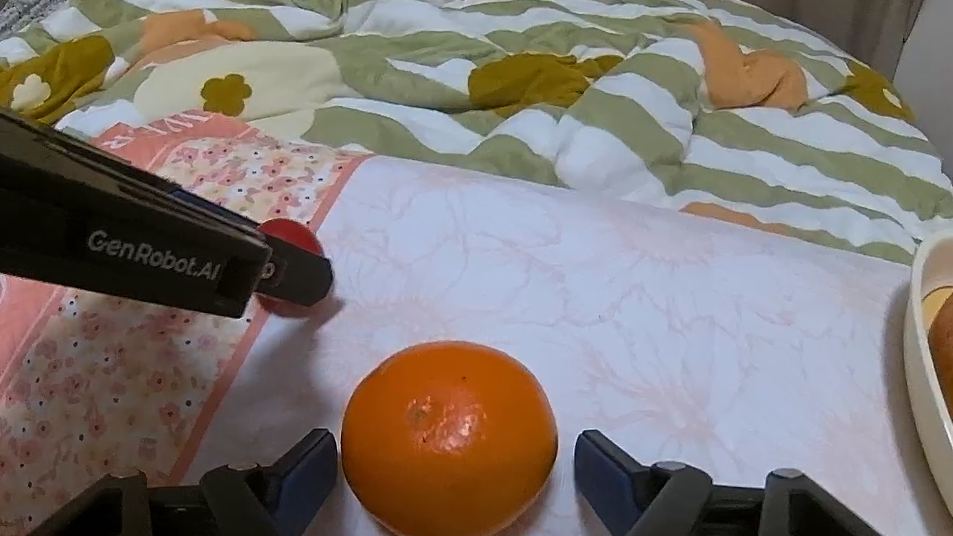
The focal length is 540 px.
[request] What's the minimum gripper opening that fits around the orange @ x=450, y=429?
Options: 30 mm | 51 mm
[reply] 51 mm
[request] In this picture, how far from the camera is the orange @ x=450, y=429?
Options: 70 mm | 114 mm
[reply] 114 mm
